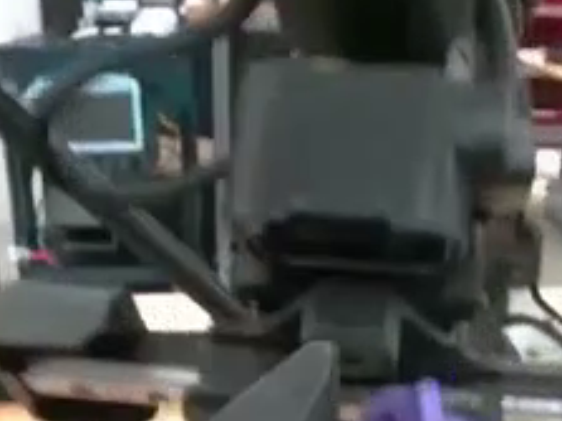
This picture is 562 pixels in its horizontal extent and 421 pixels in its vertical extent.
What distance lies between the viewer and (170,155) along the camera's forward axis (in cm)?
270.9

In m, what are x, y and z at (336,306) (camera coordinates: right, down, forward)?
(0.013, 0.022, 0.189)

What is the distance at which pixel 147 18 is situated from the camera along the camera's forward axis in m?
2.524

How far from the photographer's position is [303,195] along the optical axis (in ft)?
0.532

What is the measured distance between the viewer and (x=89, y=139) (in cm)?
248.1

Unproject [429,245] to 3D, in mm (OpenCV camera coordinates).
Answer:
(31, 7, 168)

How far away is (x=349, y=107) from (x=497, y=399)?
0.263 feet

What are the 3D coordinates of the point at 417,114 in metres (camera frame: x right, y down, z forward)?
(0.028, -0.019, 0.164)

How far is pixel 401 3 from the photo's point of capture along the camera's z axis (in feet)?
0.649

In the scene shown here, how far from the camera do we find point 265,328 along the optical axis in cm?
19.6

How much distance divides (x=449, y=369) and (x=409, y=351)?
0.011 meters

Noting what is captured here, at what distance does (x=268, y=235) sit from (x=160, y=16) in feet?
8.032

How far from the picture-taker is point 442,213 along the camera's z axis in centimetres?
16.2

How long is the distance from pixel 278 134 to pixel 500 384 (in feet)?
0.269

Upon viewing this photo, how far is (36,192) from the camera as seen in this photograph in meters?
2.716

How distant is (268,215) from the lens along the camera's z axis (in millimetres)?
164
